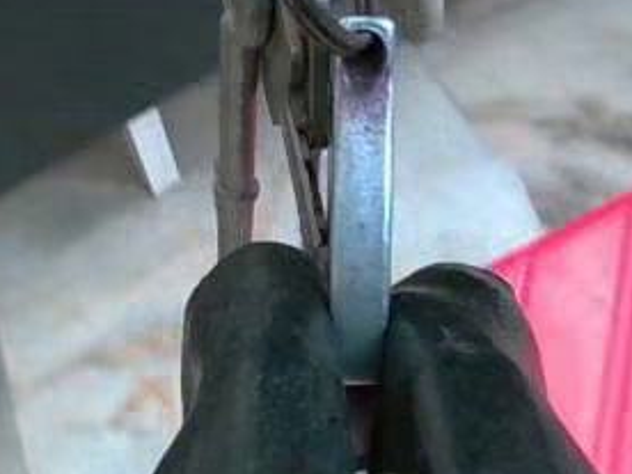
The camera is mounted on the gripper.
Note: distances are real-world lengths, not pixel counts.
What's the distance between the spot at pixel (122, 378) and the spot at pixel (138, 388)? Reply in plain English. About 0.8 inches apart.
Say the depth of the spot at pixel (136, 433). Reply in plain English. Looks like 36.5 inches.
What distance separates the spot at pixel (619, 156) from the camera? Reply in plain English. Estimated at 42.5 inches.
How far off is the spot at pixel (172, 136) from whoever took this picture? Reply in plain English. The camera is 46.4 inches from the spot at pixel (172, 136).
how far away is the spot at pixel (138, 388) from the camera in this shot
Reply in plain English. That's 37.8 inches.
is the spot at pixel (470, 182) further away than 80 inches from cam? No.
